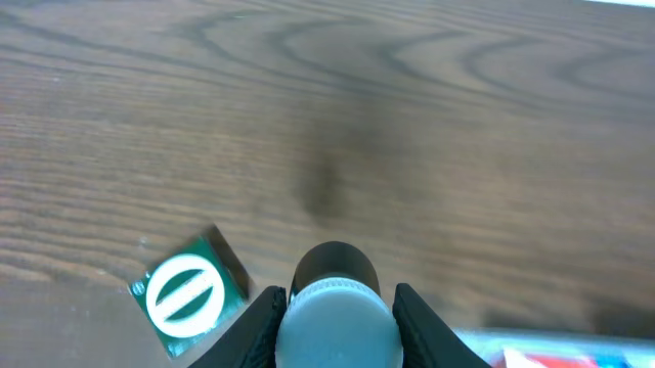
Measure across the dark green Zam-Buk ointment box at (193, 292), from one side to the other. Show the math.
Physical span ≈ 6.3 cm
Opposite edges: (169, 257), (217, 326)
Span in the image = √((217 - 169)² + (326 - 257)²) = 84 px
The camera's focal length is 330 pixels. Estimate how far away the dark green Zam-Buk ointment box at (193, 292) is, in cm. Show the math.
Distance from the camera = focal length · physical span / span in the image = 330 · 6.3 / 84 = 24.8 cm
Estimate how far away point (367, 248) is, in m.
0.289
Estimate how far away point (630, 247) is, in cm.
30.3
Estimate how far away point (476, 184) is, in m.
0.311
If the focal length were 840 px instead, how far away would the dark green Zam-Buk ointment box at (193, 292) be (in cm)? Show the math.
Distance from the camera = focal length · physical span / span in the image = 840 · 6.3 / 84 = 63.0 cm
